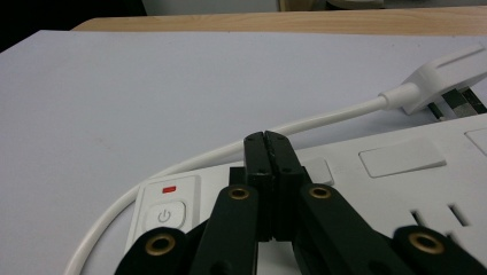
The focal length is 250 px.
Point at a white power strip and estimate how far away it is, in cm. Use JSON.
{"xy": [408, 174], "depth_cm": 9.8}
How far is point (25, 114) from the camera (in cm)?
25.5
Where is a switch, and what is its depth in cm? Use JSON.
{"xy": [411, 156], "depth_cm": 10.2}
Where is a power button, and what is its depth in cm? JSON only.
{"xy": [167, 214], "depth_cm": 10.8}
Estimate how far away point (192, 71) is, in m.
0.240
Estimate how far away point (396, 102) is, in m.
0.132
